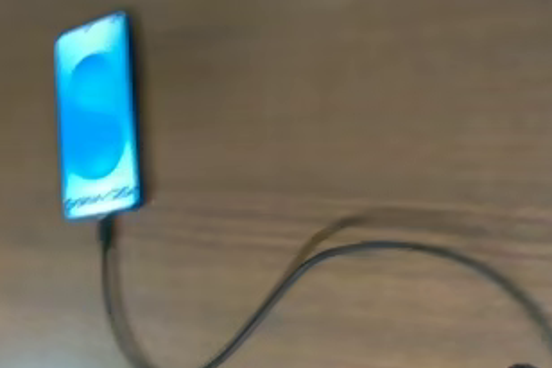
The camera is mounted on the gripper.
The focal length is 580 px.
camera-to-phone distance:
47 centimetres
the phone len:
16 centimetres
